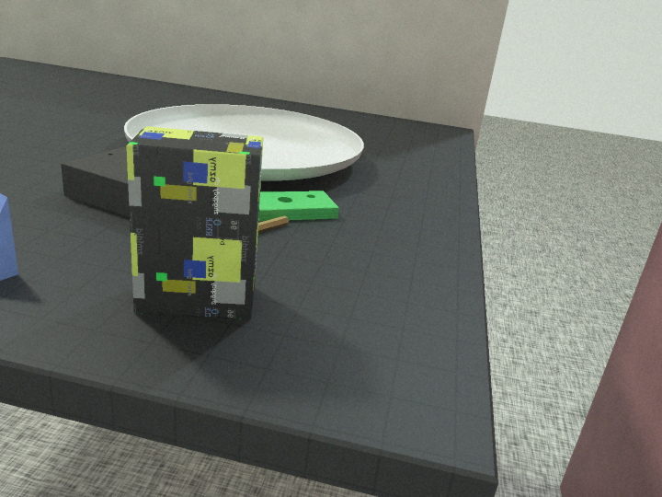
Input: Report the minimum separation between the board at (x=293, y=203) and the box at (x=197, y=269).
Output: 11.5 cm
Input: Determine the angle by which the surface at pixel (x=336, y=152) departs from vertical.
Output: 72°
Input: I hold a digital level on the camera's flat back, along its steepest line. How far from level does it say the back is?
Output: 65°
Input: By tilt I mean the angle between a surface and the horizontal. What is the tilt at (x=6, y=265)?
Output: 90°
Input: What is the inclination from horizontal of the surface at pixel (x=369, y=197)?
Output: 0°
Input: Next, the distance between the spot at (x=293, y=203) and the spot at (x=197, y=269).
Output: 18.6 cm
